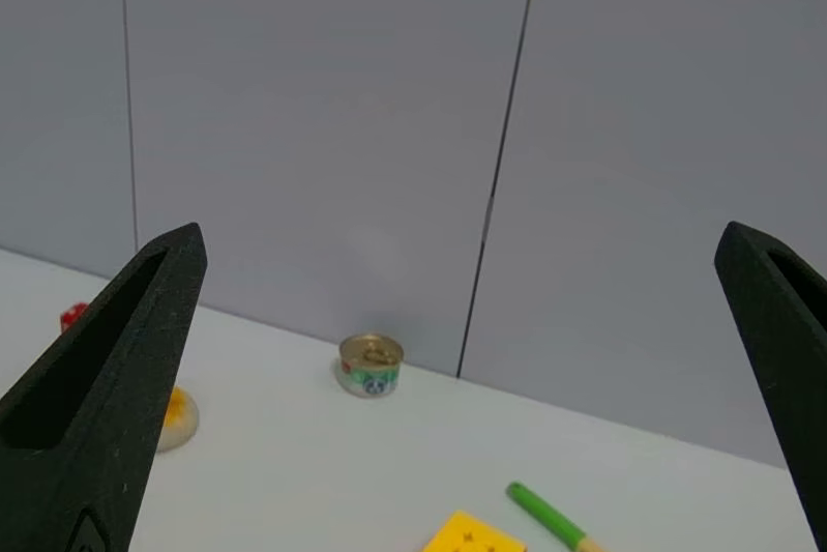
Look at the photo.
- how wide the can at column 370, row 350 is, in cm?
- To fit around the can at column 370, row 350, the fingers should spread 5.9 cm.
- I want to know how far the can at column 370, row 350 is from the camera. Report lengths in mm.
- The can at column 370, row 350 has a depth from the camera of 688 mm.
